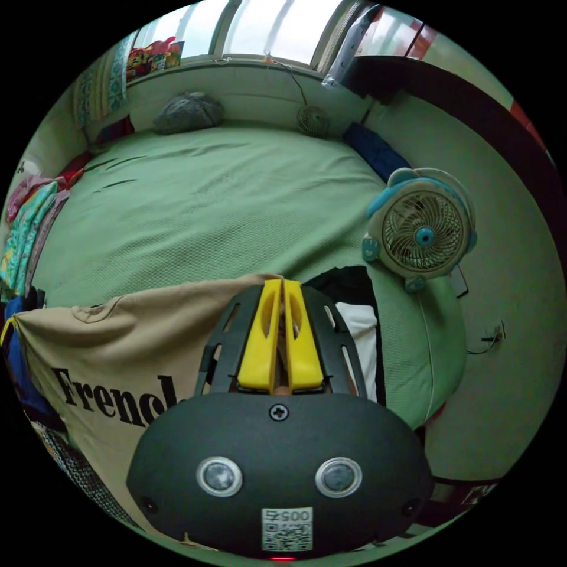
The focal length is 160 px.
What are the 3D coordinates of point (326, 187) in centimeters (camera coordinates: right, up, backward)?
(15.3, 37.3, -53.6)

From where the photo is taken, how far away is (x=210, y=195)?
1.325 ft

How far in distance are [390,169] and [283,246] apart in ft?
3.032

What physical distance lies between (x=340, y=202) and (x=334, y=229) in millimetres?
192

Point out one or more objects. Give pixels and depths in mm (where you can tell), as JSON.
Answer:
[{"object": "t-shirt", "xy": [118, 354]}, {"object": "small fan", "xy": [422, 230], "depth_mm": 296}]

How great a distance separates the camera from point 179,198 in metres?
0.377

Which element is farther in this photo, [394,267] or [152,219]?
[394,267]

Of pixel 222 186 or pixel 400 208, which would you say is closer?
pixel 400 208

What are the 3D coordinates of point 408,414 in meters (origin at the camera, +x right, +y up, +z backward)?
(0.330, -0.339, -0.287)

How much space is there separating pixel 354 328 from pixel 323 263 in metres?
0.162

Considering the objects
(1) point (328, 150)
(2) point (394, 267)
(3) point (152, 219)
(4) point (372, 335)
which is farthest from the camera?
(1) point (328, 150)

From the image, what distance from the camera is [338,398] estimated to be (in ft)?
0.160

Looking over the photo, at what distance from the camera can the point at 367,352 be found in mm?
274

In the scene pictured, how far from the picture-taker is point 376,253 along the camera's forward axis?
411 millimetres

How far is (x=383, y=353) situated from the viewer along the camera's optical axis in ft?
1.095

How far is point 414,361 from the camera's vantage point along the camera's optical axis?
343 millimetres

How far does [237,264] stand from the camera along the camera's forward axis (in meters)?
0.337

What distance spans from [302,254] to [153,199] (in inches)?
18.57
